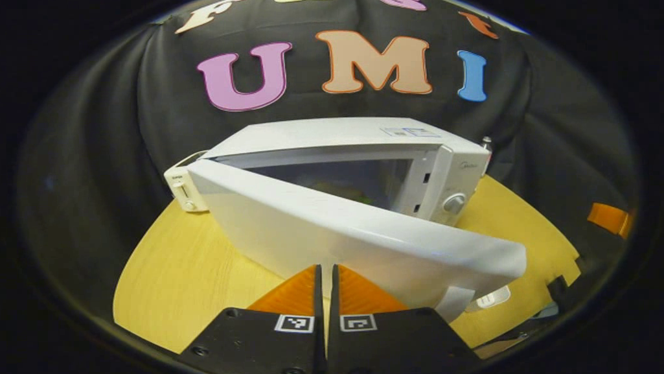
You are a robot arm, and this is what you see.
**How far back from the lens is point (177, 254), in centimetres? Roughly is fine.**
Judging by eye, point (177, 254) is 35 cm from the camera.

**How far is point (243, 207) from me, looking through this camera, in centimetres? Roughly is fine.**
The z-distance from the camera to point (243, 207) is 18 cm.

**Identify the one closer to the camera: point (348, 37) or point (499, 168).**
Of point (348, 37) and point (499, 168), nearest the camera position is point (348, 37).

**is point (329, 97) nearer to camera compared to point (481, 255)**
no

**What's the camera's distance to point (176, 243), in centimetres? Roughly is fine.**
The depth at point (176, 243) is 38 cm.

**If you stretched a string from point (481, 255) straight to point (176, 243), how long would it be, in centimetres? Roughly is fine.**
The Euclidean distance from point (481, 255) to point (176, 243) measures 56 cm.

